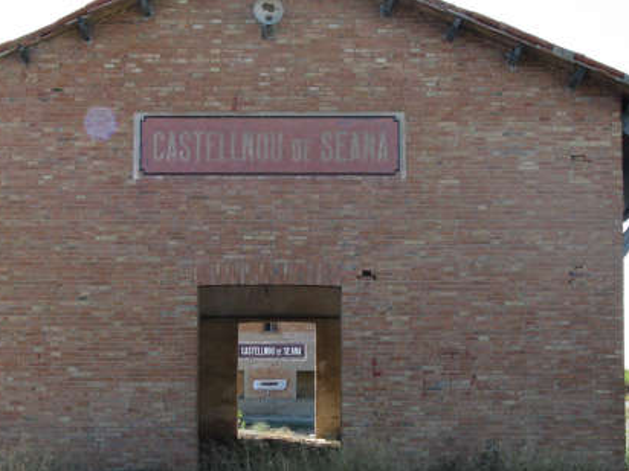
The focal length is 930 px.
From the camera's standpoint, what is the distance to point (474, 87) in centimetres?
1199

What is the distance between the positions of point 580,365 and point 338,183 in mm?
3752

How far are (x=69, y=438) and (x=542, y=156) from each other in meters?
6.87

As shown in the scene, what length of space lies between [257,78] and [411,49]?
200cm

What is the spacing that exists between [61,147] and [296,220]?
10.2 ft

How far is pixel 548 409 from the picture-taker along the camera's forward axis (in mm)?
11446

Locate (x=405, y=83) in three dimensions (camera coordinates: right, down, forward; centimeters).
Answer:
(115, -193, 1197)

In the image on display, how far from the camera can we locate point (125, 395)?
445 inches

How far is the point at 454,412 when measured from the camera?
1140cm

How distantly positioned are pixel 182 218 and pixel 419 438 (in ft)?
13.1

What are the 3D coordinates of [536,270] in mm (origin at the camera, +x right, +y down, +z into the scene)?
(2759, 441, 11673)

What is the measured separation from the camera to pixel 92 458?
1118 cm

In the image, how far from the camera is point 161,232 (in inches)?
455

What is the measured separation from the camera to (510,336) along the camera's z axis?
11.6 meters

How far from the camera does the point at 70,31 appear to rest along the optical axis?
1192 centimetres

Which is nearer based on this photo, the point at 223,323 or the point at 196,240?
the point at 196,240

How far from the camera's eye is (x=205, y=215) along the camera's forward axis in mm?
11618

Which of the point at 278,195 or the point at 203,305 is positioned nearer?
the point at 278,195

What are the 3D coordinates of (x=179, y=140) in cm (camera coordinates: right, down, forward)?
(-170, -119, 1175)

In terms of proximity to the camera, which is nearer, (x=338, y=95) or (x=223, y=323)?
(x=338, y=95)

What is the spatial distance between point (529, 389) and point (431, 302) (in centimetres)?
160
